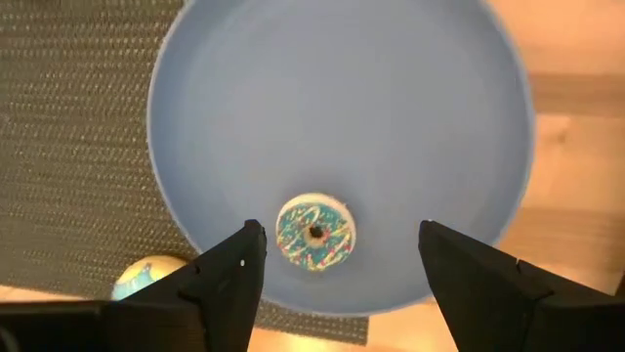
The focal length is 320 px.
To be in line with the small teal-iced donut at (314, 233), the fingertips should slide 10 millimeters to the left.
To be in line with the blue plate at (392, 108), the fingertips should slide 30 millimeters to the right.
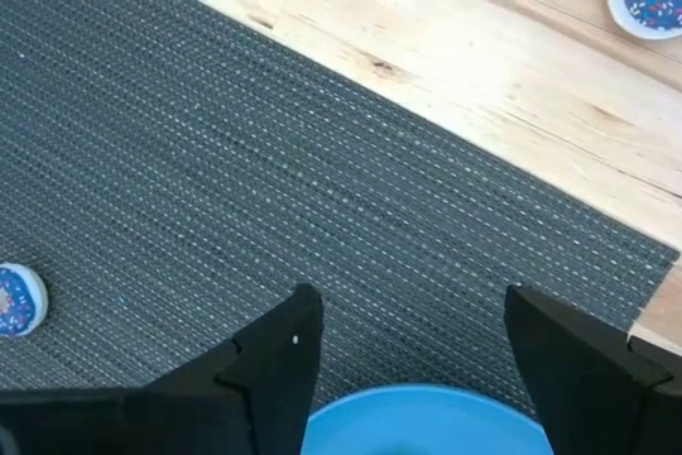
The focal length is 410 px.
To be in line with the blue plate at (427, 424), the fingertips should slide 17 millimeters to the right.
